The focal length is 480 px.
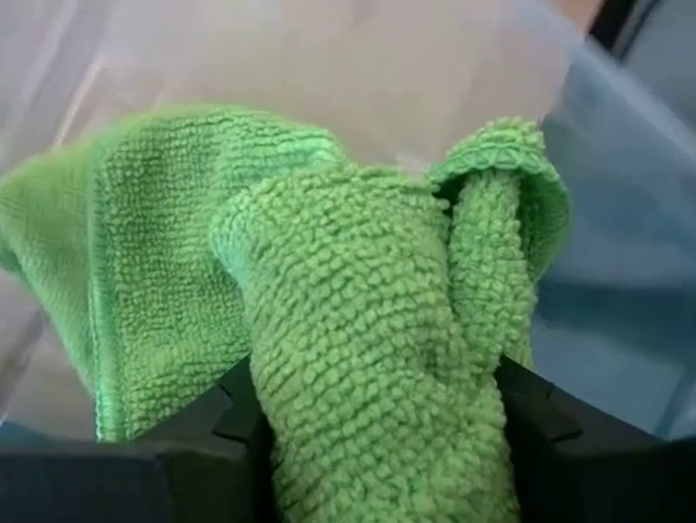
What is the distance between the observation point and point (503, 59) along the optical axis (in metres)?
0.263

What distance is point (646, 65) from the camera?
0.293 meters

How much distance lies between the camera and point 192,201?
0.395ft

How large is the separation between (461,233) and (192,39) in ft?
0.582

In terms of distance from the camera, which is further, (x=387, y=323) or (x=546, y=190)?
(x=546, y=190)

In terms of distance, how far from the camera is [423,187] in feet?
0.292

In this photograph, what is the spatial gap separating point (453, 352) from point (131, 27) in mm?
202

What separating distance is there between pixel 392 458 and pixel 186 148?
9.3 centimetres

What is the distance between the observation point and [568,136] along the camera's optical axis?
0.927 feet

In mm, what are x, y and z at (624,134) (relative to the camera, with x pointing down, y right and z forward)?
(-77, 168, 294)

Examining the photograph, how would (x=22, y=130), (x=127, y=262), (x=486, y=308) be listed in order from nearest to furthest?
1. (x=486, y=308)
2. (x=127, y=262)
3. (x=22, y=130)

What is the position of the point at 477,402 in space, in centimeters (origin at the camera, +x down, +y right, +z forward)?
(2.2, 2.0, 7.4)

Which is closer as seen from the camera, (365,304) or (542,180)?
(365,304)

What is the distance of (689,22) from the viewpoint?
28.8 centimetres

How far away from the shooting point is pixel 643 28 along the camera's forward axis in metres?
0.285

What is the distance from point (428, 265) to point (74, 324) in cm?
10.9

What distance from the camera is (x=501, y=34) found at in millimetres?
259

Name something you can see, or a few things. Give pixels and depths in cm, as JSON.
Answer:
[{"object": "green towel", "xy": [371, 292], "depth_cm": 7.3}]
